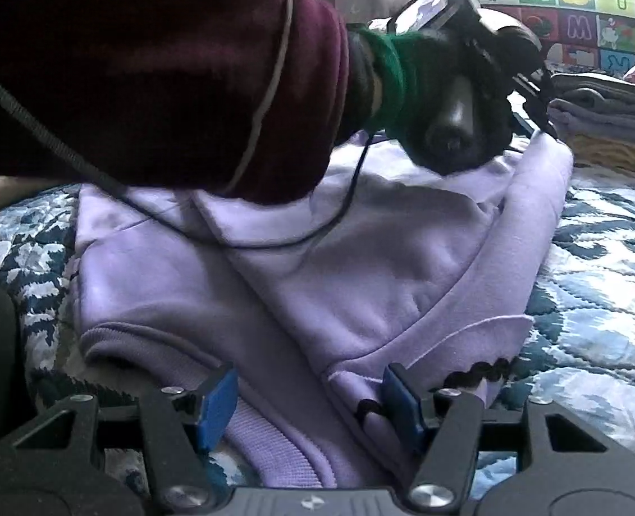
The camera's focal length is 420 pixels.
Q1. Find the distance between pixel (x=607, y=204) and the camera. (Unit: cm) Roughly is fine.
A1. 29 cm.

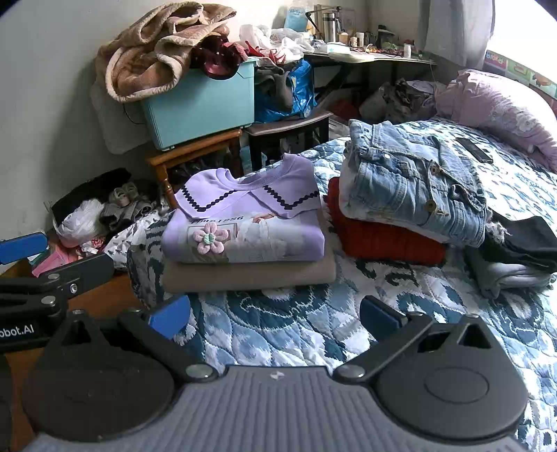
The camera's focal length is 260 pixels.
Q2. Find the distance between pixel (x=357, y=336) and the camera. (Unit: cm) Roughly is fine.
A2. 29 cm.

